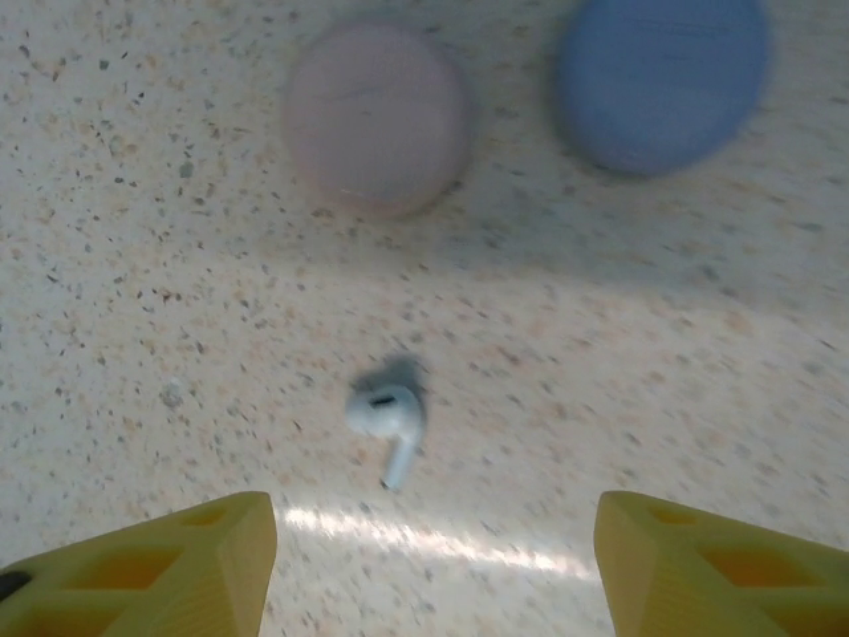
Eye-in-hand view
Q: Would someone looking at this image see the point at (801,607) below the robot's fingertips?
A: Yes.
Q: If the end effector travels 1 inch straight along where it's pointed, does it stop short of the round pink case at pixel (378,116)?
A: Yes.
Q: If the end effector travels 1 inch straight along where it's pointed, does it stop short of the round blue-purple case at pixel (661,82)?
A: Yes.
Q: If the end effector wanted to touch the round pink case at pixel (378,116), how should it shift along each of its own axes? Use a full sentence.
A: The fingertips will meet the round pink case at pixel (378,116) after a gripper-frame move of 0.5 inches left, 2.4 inches up and 2.7 inches forward.
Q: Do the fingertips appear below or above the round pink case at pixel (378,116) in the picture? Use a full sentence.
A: In the picture, the fingertips are below the round pink case at pixel (378,116).
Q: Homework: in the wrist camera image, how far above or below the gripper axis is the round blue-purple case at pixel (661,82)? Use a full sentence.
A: Relative to where the jaws point in the wrist view, the round blue-purple case at pixel (661,82) is 2.7 inches up.
